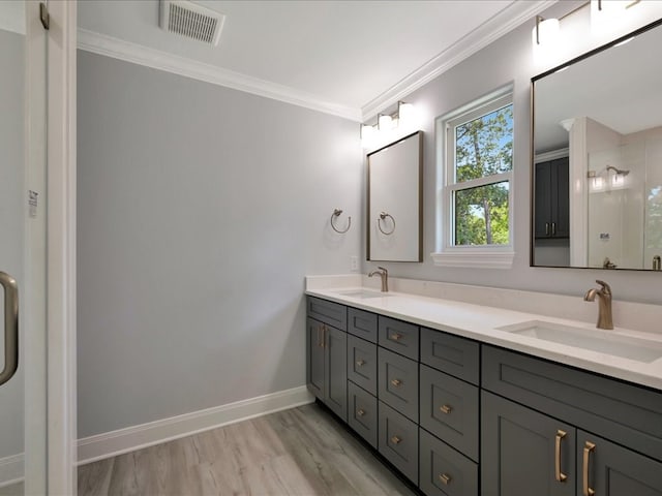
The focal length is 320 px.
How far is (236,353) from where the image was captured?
2.37m

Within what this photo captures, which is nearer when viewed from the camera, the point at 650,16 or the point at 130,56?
the point at 650,16

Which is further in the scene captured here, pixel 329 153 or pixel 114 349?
pixel 329 153

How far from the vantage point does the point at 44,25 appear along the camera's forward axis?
3.56ft

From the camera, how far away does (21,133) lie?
104cm

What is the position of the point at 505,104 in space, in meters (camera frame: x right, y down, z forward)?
(1.03, -0.85, 1.91)

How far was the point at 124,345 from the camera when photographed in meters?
2.03

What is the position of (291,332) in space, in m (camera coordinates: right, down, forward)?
(-0.32, 0.68, 2.60)

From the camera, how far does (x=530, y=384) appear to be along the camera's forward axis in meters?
1.09

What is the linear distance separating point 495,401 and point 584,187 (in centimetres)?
103

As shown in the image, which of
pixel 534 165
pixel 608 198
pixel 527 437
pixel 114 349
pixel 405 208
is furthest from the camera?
pixel 405 208

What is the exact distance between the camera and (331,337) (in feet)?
7.52

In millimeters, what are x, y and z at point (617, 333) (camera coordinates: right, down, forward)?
(1107, 330, 1246)

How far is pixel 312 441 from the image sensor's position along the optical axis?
209 cm

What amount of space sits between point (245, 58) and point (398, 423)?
7.90ft

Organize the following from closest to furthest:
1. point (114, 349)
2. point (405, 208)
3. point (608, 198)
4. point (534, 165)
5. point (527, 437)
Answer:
point (527, 437) → point (608, 198) → point (534, 165) → point (114, 349) → point (405, 208)

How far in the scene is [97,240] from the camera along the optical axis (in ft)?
6.38

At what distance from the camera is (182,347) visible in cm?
220

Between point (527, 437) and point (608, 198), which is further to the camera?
point (608, 198)

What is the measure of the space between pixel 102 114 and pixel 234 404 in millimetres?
2109

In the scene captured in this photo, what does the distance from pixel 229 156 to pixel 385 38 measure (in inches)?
50.9

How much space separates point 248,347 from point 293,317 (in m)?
0.41

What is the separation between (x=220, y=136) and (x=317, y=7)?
106 centimetres
